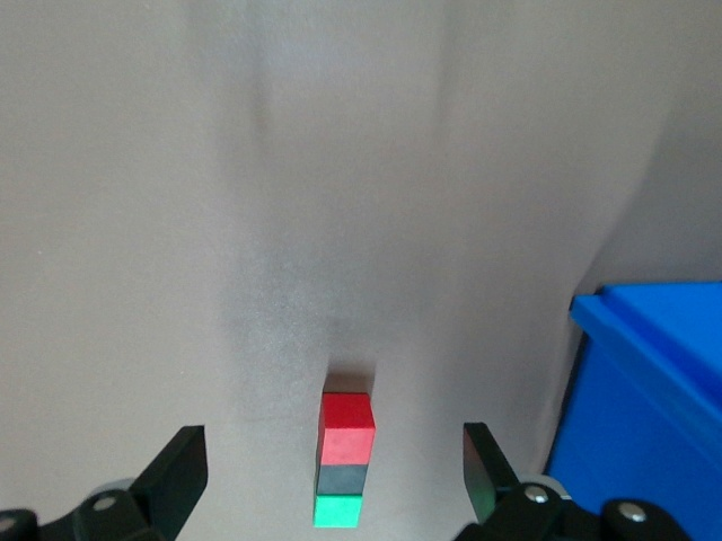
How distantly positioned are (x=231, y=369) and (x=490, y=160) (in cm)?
22.1

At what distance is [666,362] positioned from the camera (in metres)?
0.23

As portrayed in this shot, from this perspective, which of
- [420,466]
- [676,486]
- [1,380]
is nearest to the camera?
[676,486]

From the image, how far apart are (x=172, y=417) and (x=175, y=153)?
7.62 inches

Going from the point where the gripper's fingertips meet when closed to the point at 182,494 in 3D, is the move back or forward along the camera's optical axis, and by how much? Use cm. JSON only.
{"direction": "back", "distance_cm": 3.5}

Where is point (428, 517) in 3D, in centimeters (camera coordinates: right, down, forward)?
(6.0, 22.8, 40.1)

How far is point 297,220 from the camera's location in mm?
264

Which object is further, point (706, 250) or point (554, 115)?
point (706, 250)

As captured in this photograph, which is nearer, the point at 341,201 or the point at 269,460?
the point at 341,201

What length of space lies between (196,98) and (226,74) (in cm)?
2.0

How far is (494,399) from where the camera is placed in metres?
0.34

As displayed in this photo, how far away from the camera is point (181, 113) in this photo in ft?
0.76

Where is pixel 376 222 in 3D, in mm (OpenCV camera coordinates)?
(8, -31, 270)

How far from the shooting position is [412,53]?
0.23 meters

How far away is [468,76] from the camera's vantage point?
238 mm

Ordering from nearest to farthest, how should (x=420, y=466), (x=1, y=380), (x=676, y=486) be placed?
(x=676, y=486), (x=1, y=380), (x=420, y=466)

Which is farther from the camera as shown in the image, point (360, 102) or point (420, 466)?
point (420, 466)

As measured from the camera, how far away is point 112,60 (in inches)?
8.58

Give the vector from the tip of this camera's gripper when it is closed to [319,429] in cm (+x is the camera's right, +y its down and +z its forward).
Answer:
(-2.2, 5.7, 15.9)

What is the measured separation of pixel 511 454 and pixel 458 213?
0.23m

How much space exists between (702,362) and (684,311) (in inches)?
2.28

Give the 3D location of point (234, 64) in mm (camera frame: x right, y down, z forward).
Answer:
(-67, -107, 224)

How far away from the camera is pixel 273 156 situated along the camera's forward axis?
0.808 feet

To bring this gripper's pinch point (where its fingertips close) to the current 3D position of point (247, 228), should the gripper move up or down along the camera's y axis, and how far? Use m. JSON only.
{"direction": "up", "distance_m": 0.086}

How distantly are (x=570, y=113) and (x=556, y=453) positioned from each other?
10.88 inches

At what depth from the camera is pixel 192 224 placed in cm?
25.9

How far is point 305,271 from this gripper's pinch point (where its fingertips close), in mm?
133
